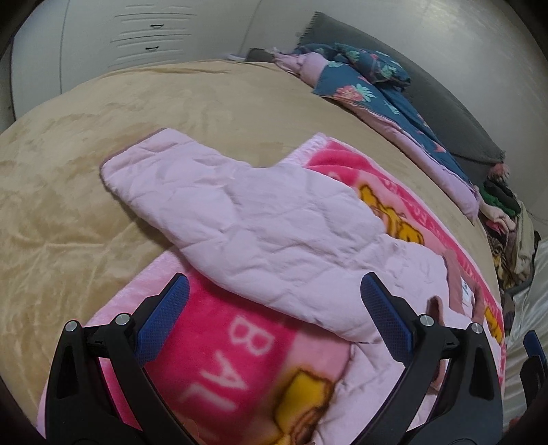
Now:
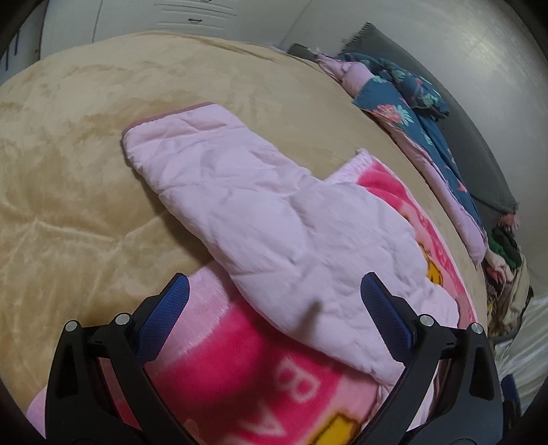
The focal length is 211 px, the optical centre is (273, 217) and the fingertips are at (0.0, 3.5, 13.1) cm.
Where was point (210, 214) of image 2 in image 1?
[161, 209]
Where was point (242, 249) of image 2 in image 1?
[182, 227]
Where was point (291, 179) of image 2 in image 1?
[227, 172]
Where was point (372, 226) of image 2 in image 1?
[298, 193]
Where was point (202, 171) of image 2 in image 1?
[156, 181]
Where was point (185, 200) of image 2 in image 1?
[145, 204]
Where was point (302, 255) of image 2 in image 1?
[230, 226]
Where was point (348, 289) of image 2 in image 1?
[274, 246]
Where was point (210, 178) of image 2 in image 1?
[161, 185]
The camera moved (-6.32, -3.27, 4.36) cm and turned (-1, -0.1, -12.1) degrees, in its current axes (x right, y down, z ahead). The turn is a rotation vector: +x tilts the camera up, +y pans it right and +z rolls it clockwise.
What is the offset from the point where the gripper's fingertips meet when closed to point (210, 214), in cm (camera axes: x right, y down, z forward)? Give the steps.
In image 1: (161, 209)
Lens distortion: too large to triangulate
Estimated depth ≈ 14.8 cm
Right of the camera ≈ -4.6 cm
Down from the camera ≈ -0.2 cm
Offset = (right, down, depth) − fingertips = (-4.6, -0.2, 14.8) − (0.0, 3.5, 13.1) = (-4.6, -3.7, 1.7) cm
Would the fingertips close on that exact spot? no
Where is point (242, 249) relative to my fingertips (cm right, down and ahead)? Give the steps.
In image 1: (182, 227)
Lens distortion: too large to triangulate
Estimated depth ≈ 14.2 cm
Right of the camera = (x − centre x) × depth ÷ focal length = (242 − 273) × 14.2 ÷ 211 = -2.1 cm
Down from the camera = (y − centre y) × depth ÷ focal length = (249 − 217) × 14.2 ÷ 211 = 2.2 cm
Offset = (right, down, depth) − fingertips = (-2.1, 2.2, 14.2) − (0.0, 3.5, 13.1) = (-2.1, -1.3, 1.1) cm
Would the fingertips close on that exact spot? maybe
